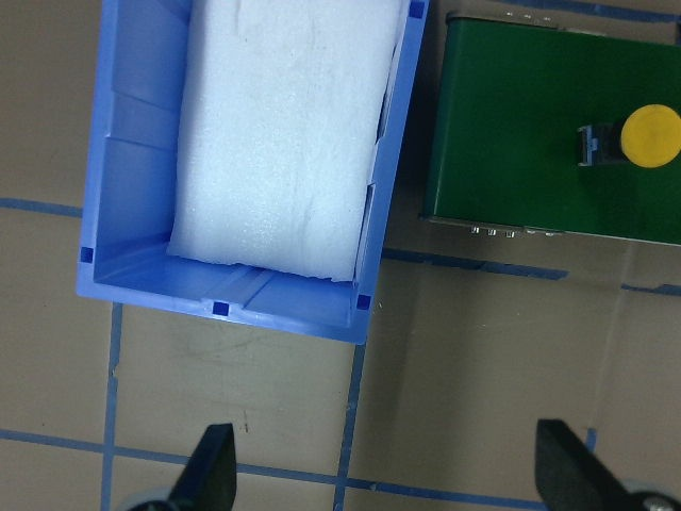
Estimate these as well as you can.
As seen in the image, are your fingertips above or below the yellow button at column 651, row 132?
Below.

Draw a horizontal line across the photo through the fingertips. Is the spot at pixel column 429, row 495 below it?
Yes.

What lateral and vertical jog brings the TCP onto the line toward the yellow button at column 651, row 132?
Right 173 mm, up 117 mm.

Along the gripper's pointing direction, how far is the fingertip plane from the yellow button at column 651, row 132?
153 mm.

